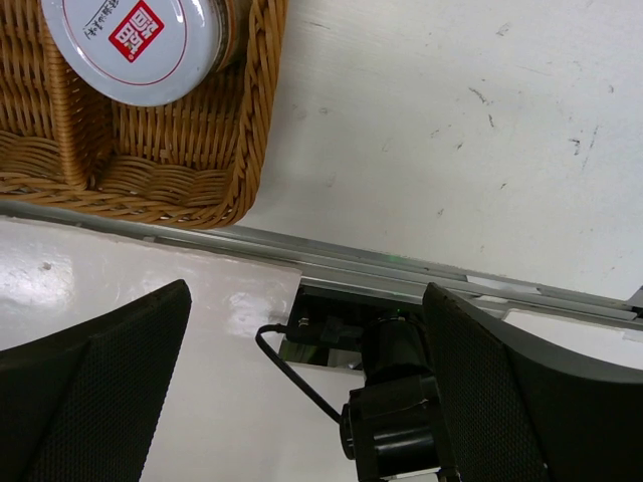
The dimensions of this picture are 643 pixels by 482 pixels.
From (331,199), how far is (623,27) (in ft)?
0.695

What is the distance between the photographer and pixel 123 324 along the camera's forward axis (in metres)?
0.100

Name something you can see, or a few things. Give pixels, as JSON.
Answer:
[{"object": "metal rail", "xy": [422, 276]}]

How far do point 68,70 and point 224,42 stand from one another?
9.4 centimetres

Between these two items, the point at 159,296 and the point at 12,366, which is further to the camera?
the point at 159,296

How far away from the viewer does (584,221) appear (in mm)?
319

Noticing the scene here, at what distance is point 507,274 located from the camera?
13.91 inches

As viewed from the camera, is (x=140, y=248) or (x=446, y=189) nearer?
(x=446, y=189)

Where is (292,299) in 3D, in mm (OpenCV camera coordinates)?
(-27, 49, 365)

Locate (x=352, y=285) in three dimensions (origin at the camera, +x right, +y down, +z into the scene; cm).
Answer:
(2.8, 3.6, 36.5)

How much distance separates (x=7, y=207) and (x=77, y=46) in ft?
0.766

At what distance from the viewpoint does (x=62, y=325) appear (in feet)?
1.250

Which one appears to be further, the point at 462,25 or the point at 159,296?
the point at 462,25

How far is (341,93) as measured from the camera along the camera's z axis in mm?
258

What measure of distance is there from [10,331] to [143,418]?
37.9 cm

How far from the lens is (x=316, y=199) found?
1.004ft

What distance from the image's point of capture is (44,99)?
251mm

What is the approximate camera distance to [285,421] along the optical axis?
0.492m
